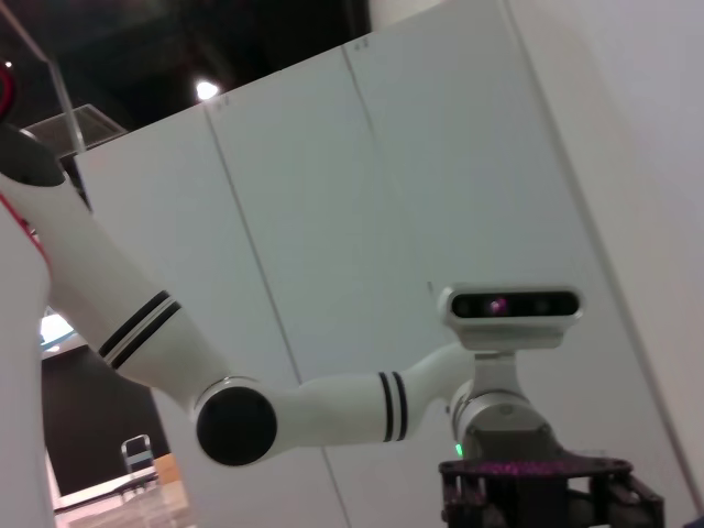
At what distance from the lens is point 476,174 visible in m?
1.397

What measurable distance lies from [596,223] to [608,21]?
0.456 metres

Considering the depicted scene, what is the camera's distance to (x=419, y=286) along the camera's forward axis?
55.21 inches

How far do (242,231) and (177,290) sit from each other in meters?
0.202

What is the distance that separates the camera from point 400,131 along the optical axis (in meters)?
1.432

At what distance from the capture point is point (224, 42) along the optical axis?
463.6 cm

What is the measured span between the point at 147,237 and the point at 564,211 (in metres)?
0.918

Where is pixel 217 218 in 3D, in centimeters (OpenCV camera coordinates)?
(-32.0, -10.7, 149.8)

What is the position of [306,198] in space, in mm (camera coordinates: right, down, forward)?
(-117, -149, 1461)

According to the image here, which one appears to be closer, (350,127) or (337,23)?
(350,127)

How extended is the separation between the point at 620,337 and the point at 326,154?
717mm

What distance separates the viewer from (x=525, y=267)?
4.479ft

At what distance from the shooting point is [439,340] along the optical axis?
1.388 metres

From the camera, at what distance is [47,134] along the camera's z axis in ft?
15.405

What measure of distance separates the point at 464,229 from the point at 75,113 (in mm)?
3977

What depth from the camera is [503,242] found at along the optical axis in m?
1.377

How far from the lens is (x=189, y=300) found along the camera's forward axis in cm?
150.1

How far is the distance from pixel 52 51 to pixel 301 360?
382.8cm

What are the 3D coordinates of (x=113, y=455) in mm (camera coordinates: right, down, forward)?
(-2159, 1670, 5903)

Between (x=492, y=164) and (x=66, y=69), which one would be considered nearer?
(x=492, y=164)
